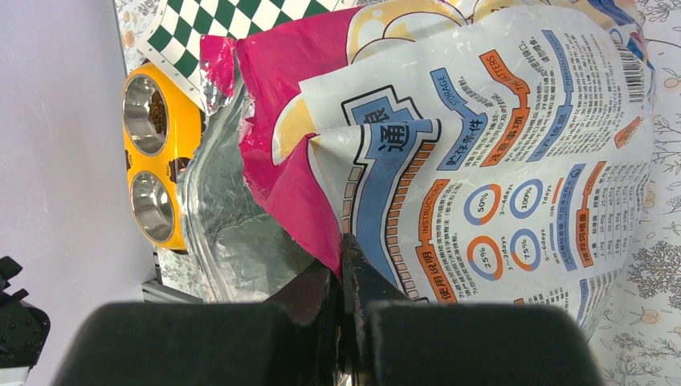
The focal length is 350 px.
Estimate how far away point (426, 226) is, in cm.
16.6
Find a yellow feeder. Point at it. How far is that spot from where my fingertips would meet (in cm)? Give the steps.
Where the fingertips would meet: at (341, 239), depth ≈ 14.9 cm
Yellow feeder: at (161, 116), depth ≈ 61.7 cm
Forward = object depth - fingertip depth = 61.7 - 14.9 = 46.8 cm
Right of the fingertips ≈ -32.5 cm
Down from the fingertips ≈ -16.2 cm
Distance = √(forward² + right² + down²) = √(46.8² + (-32.5)² + (-16.2)²) = 59.2 cm
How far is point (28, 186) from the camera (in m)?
0.63
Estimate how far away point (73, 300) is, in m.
0.71
